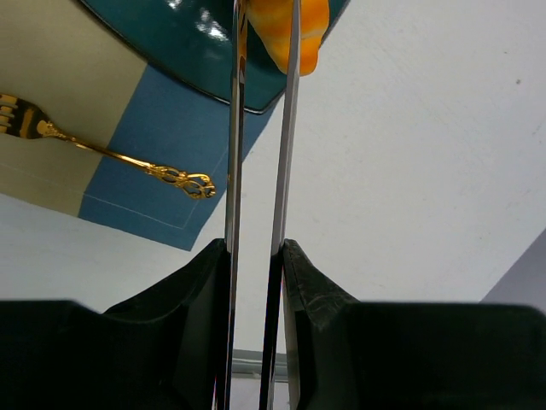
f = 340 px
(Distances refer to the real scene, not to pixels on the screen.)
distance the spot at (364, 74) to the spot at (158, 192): 223 mm
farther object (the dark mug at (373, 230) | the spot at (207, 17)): No dark mug in this image
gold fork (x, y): (111, 154)
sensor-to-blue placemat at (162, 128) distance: 267 mm
